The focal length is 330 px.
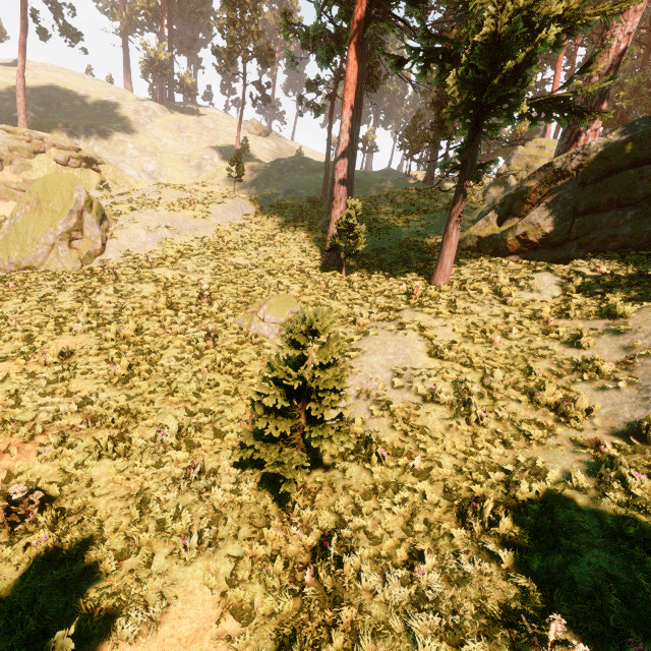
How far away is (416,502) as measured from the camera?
5574 mm

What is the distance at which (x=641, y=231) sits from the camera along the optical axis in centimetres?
1323

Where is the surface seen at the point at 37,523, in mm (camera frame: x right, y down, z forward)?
(-4502, 3089, 5082)

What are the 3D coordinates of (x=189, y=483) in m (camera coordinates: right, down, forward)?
(-2.46, 2.87, 5.91)

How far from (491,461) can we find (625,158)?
46.9 feet

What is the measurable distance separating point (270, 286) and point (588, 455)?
453 inches

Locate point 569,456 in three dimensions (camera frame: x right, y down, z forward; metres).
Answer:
(4.30, 2.31, 5.74)

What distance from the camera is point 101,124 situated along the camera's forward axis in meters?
49.8

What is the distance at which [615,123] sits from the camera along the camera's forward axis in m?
38.9

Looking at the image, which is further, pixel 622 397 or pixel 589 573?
pixel 622 397

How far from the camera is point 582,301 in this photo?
10.1 m

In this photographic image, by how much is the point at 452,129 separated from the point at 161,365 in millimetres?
35315

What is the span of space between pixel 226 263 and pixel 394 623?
15763 millimetres

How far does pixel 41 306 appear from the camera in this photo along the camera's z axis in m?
12.2

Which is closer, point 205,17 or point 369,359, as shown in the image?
point 369,359

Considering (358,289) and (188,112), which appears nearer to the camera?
(358,289)

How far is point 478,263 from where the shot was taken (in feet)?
52.3

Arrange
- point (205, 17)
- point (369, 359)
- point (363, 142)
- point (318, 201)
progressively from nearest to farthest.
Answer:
point (369, 359) → point (318, 201) → point (363, 142) → point (205, 17)

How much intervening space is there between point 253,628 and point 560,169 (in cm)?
1854

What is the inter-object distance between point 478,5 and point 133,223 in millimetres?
18339

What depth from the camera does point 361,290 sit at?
14.1 meters

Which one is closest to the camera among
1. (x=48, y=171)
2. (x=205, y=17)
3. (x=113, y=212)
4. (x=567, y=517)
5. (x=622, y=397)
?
(x=567, y=517)

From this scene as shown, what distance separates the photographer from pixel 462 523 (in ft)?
16.9
